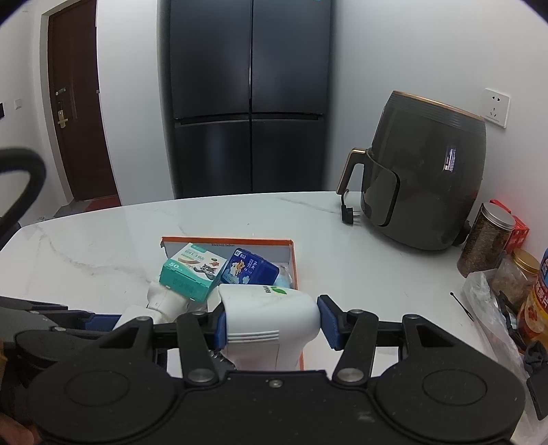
- What's the depth of the surface at (208, 166) in this frame?
- 1306mm.
- What's the depth of the surface at (108, 210) in this frame?
- 582mm.
- What's the depth of the surface at (377, 208) in this frame?
- 479mm.
